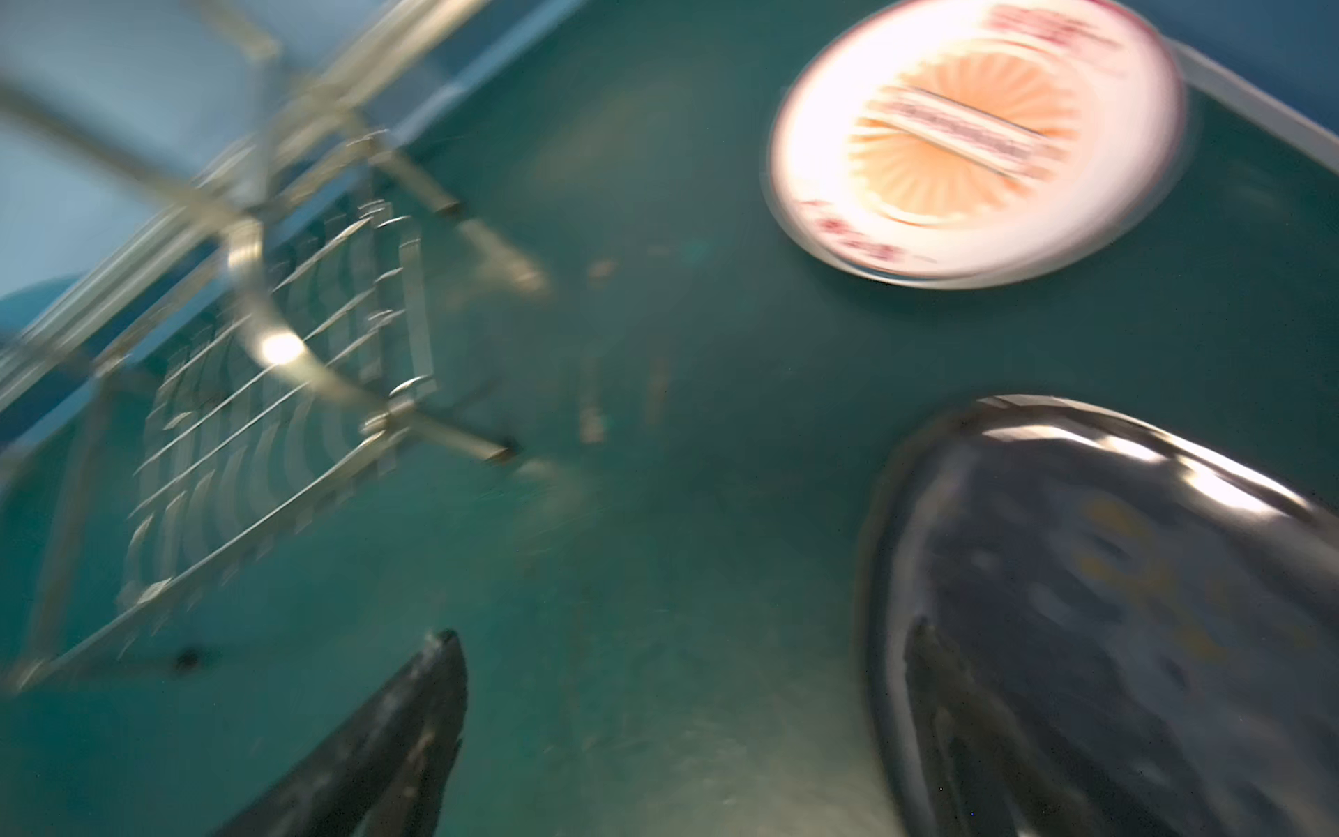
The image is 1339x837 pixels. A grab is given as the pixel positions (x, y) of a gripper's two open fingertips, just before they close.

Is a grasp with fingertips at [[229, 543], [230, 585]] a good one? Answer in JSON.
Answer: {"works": true}

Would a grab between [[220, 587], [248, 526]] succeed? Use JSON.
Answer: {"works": true}

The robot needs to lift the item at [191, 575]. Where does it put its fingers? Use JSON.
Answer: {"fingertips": [[207, 604], [215, 541]]}

